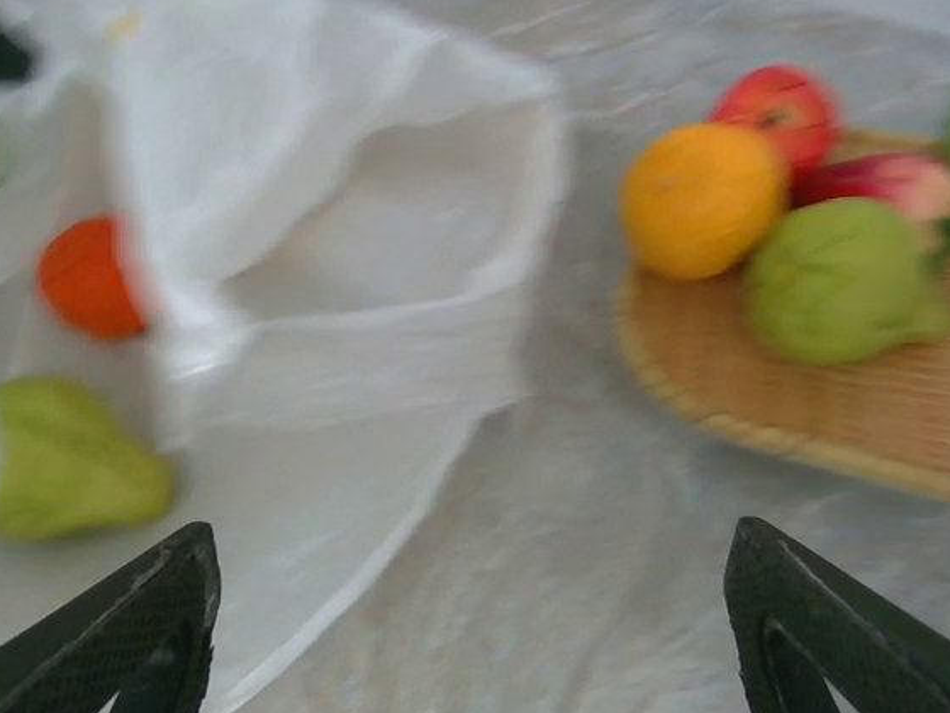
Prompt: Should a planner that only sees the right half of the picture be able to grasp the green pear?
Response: No

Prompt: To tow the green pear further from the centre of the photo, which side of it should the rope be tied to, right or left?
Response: Left

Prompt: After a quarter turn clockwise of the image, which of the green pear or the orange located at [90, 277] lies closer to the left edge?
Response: The green pear

